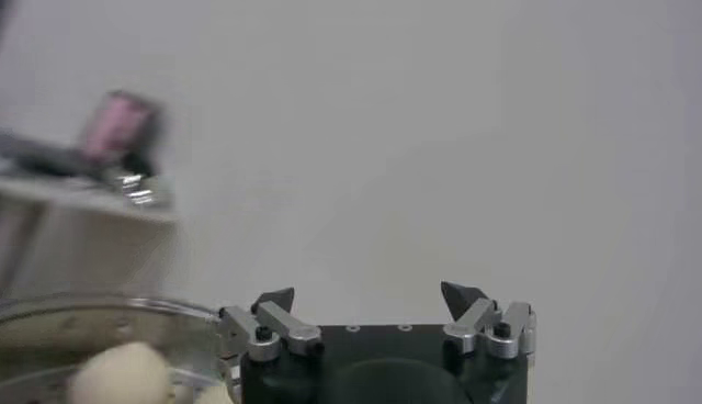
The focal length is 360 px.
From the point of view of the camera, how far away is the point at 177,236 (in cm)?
81.5

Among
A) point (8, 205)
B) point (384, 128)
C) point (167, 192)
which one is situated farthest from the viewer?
point (8, 205)

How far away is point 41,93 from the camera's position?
109.5 centimetres

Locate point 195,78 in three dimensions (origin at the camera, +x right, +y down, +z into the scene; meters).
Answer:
(-0.436, -0.342, 0.978)

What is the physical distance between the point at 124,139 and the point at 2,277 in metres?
0.57

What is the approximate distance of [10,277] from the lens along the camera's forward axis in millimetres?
1080

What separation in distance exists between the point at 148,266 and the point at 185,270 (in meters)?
0.14

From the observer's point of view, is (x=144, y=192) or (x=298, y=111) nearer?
(x=298, y=111)

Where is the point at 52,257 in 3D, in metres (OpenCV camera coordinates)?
(-0.886, 0.157, 1.041)

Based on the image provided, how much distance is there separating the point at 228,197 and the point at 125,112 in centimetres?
57.1

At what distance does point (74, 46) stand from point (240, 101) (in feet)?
2.27

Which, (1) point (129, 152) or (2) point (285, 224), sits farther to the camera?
(1) point (129, 152)

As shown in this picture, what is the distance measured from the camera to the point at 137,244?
872 mm

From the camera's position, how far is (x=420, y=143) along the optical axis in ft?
2.03

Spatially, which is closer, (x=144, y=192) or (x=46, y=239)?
(x=144, y=192)

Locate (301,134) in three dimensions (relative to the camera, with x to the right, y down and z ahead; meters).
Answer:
(-0.109, -0.140, 0.729)

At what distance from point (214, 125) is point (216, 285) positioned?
0.39 metres

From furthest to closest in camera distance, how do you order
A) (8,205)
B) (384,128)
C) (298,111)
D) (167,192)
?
(8,205)
(167,192)
(298,111)
(384,128)

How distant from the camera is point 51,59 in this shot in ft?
3.58

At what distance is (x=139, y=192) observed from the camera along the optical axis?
88.4cm

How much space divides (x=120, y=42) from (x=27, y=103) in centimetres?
34.0

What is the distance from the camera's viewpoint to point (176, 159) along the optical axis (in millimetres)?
905

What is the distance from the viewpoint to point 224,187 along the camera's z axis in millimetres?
785
